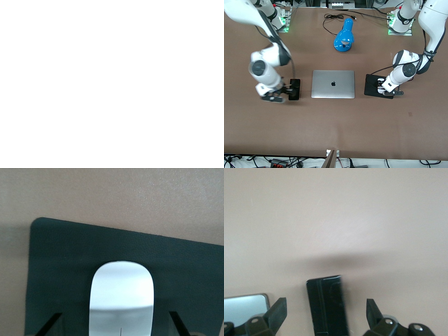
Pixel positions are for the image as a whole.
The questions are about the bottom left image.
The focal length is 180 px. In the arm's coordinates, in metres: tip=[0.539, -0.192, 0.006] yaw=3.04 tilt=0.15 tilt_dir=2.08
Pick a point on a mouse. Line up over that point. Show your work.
Mouse: pixel (121, 308)
Going straight down, the gripper lands at: (116, 313)
Error right in the picture ≈ 0.005 m
Error up in the picture ≈ 0.004 m
Picture right, in the arm's axes = (cos(yaw), sin(yaw)) = (cos(3.04), sin(3.04)) = (-0.995, 0.101)
Picture up, in the arm's axes = (-sin(yaw), cos(yaw)) = (-0.101, -0.995)
Move = error right × picture right + error up × picture up = 0.005 × (-0.995, 0.101) + 0.004 × (-0.101, -0.995) = (-0.005, -0.003) m
Goal = tip + move = (0.539, -0.192) + (-0.005, -0.003) = (0.534, -0.195) m
Length of the move = √((-0.005)² + (-0.003)²) = 0.006 m
Lined up to begin with (within 0.02 m)? 0.006 < 0.02, so yes
